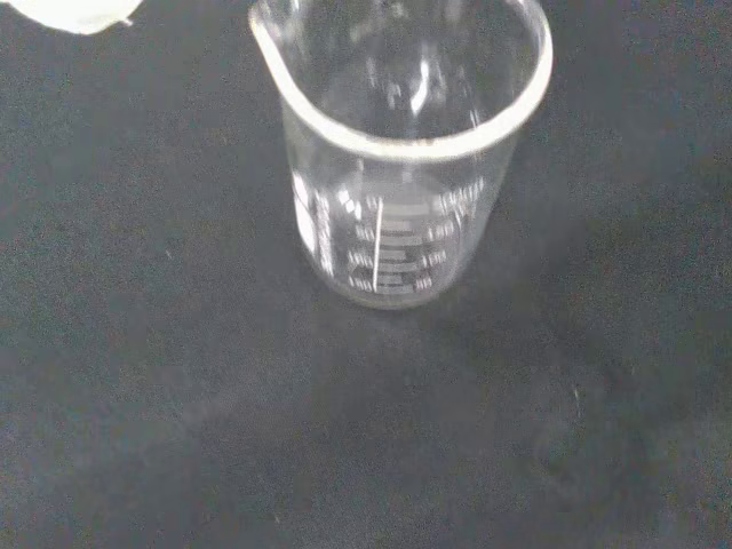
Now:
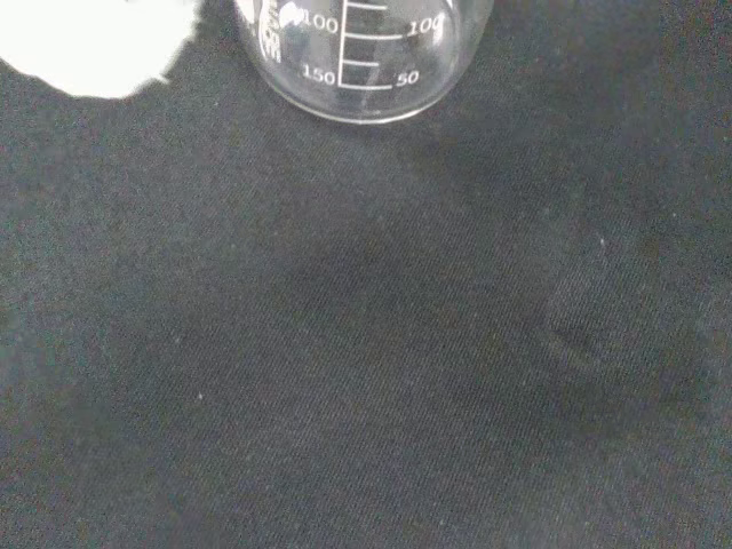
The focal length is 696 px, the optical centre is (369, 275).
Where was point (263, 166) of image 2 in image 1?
[324, 342]
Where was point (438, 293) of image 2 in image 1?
[452, 436]
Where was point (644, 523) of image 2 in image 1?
out of view
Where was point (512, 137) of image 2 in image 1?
[506, 314]
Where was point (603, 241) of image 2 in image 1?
[576, 393]
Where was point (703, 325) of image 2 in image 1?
[656, 458]
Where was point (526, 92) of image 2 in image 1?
[515, 279]
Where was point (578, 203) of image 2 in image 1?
[556, 363]
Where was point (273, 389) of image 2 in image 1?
[333, 511]
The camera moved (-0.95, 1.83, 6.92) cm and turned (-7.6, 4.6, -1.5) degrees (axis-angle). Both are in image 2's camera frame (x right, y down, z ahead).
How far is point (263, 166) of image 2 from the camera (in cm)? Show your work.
In image 1: (324, 342)
Lens distortion: small
Corrected for the turn = (324, 342) rotated by (7.6, -4.6, 1.5) degrees = (267, 248)
Disparity in y = 248 − 166 = 82 px
Pixels from centre = 248 − 275 = -27 px
Depth = (focal length × move down − pixels from centre × move ahead) / disparity = (696 × 1.83 − (-27) × 6.92) / 82 = (1273.68 − (-186.84)) / 82 = 1460.52 / 82 = 17.8 cm
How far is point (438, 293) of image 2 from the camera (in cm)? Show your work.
In image 1: (452, 436)
Lens distortion: small
Corrected for the turn = (452, 436) rotated by (7.6, -4.6, 1.5) degrees = (392, 342)
Disparity in y = 342 − 293 = 49 px
Pixels from centre = 342 − 275 = 67 px
Depth = (focal length × move down − pixels from centre × move ahead) / disparity = (696 × 1.83 − 67 × 6.92) / 49 = (1273.68 − 463.64) / 49 = 810.04 / 49 = 16.5 cm
